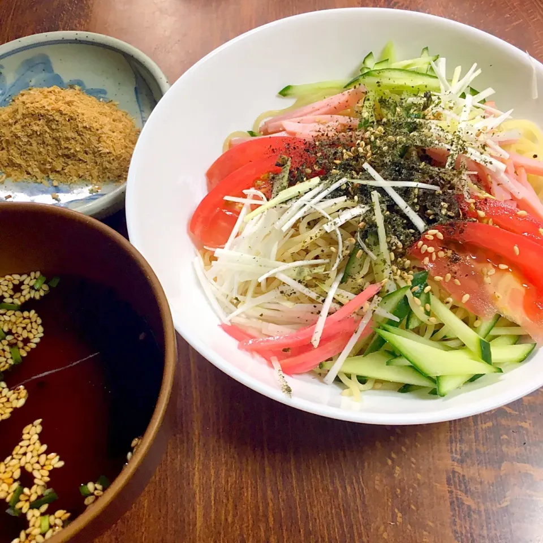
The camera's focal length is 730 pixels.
[INFO] 3D dist the white scallion shred seen at (383, 240) to the julienned cucumber seen at (435, 358): 57 mm
[INFO] camera-to-white scallion shred seen at (383, 240) distance: 331 mm
[INFO] lens-to-bowl rim seen at (253, 380) distance: 315 mm
[INFO] viewer distance to the julienned cucumber seen at (435, 358): 320 mm
[INFO] depth reading for the point at (91, 9): 487 mm
[INFO] the tomato slice seen at (261, 153) camera range: 374 mm
[INFO] depth at the point at (177, 213): 368 mm
[INFO] the point at (266, 325) distance from lens: 348 mm
